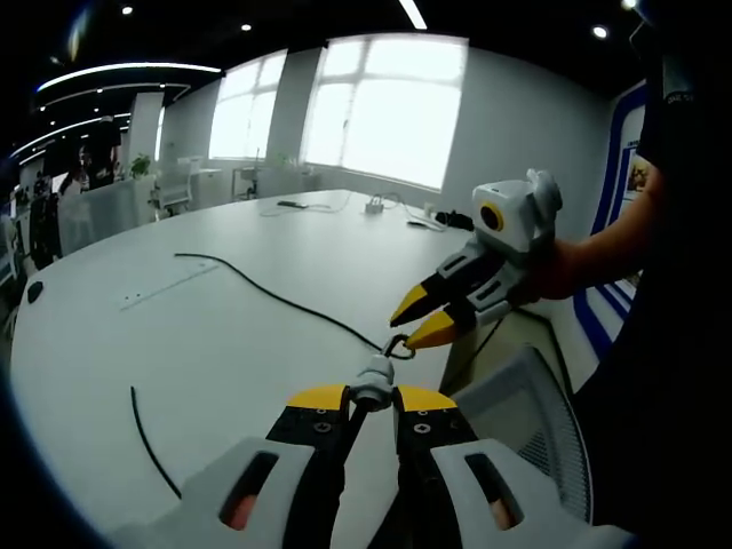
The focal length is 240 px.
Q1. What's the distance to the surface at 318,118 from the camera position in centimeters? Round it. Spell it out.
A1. two hundred sixty-two centimetres

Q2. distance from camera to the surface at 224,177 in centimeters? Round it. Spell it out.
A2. two hundred ninety-five centimetres

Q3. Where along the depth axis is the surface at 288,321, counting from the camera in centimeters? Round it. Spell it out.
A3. forty-two centimetres

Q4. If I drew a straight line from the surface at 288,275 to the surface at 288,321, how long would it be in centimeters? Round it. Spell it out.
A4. eighteen centimetres

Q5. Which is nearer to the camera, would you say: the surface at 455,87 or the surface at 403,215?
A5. the surface at 403,215

